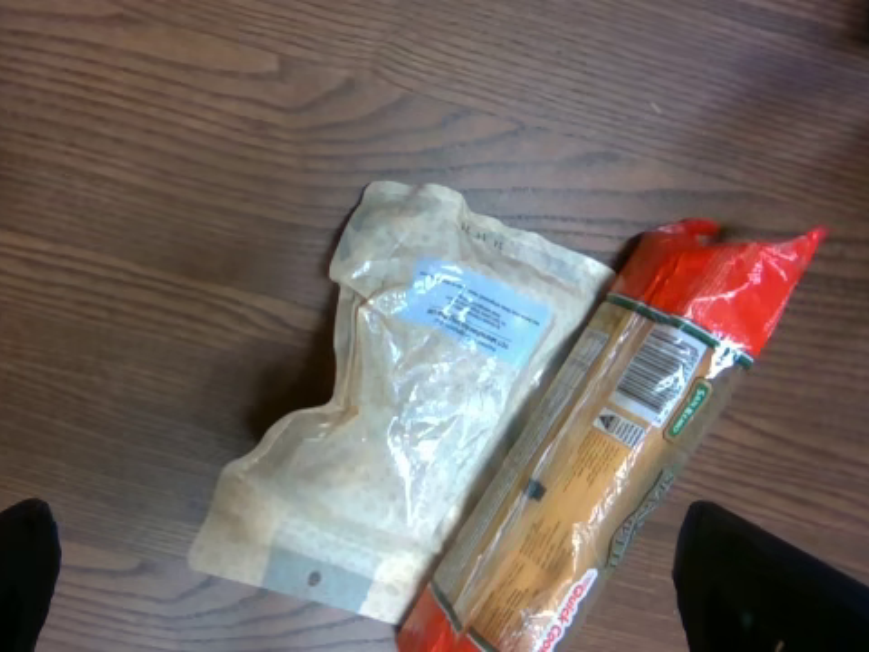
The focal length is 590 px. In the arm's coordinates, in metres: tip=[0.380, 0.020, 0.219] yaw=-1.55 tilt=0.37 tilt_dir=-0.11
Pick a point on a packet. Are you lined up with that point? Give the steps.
Packet: at (469, 297)
Spot straight below the gripper: (335, 358)
Error right in the image: about 0.065 m
Error up in the image: about 0.032 m
Image right, in the arm's axes = (cos(yaw), sin(yaw)) = (cos(-1.55), sin(-1.55)) = (0.021, -1.000)
Image up, in the arm's axes = (-sin(yaw), cos(yaw)) = (1.000, 0.021)
Move = error right * image right + error up * image up = 0.065 * (0.021, -1.000) + 0.032 * (1.000, 0.021) = (0.033, -0.064) m
Goal = tip + move = (0.380, 0.020) + (0.033, -0.064) = (0.413, -0.044) m
Length of the move = sqrt(0.033^2 + (-0.064)^2) = 0.072 m
Lined up (within 0.02 m)? 0.072 >= 0.02, so no
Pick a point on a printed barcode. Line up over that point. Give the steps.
Printed barcode: at (663, 368)
Spot straight below the gripper: (335, 358)
Error right in the image: about 0.150 m
Error up in the image: about 0.001 m
Image right, in the arm's axes = (cos(yaw), sin(yaw)) = (cos(-1.55), sin(-1.55)) = (0.021, -1.000)
Image up, in the arm's axes = (-sin(yaw), cos(yaw)) = (1.000, 0.021)
Move = error right * image right + error up * image up = 0.150 * (0.021, -1.000) + 0.001 * (1.000, 0.021) = (0.004, -0.150) m
Goal = tip + move = (0.380, 0.020) + (0.004, -0.150) = (0.384, -0.130) m
Length of the move = sqrt(0.004^2 + (-0.150)^2) = 0.150 m
Lined up to begin with (within 0.02 m)? 0.150 >= 0.02, so no
